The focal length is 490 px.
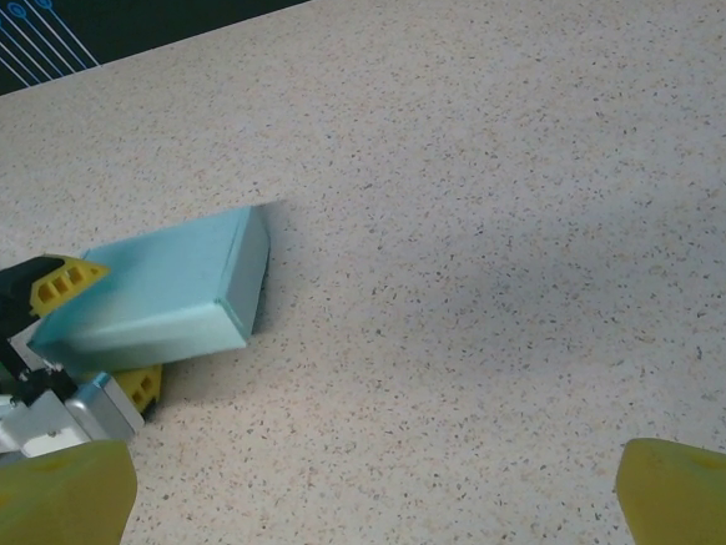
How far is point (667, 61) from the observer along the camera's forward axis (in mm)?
375

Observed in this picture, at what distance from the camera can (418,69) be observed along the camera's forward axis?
451 millimetres

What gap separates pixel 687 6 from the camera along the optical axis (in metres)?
0.396

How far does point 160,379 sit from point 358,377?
0.155m

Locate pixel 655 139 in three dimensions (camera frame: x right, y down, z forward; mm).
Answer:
(209, -95, 346)

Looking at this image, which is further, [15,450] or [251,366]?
[251,366]

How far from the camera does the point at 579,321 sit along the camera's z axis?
11.86 inches

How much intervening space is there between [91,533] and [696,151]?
0.395 metres

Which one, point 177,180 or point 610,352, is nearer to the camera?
point 610,352

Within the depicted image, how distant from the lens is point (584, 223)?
332mm

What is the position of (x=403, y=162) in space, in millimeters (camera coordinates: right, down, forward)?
(33, -90, 403)

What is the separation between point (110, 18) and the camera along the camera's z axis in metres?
0.572

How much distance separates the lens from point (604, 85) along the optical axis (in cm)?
38.2

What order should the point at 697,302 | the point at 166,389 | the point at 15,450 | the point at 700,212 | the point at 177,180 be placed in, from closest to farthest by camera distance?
the point at 15,450 < the point at 697,302 < the point at 700,212 < the point at 166,389 < the point at 177,180

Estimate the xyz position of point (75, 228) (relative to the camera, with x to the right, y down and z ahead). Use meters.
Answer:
(-0.285, -0.043, 0.484)

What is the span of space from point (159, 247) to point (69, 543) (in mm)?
317

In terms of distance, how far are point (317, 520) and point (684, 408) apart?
8.61 inches

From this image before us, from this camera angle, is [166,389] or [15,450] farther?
[166,389]

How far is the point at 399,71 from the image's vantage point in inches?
17.95

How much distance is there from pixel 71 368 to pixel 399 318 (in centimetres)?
23.1

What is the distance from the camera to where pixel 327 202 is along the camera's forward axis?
0.406 metres

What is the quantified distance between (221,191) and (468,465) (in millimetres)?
316

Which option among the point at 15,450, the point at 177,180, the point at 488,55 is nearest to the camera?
the point at 15,450
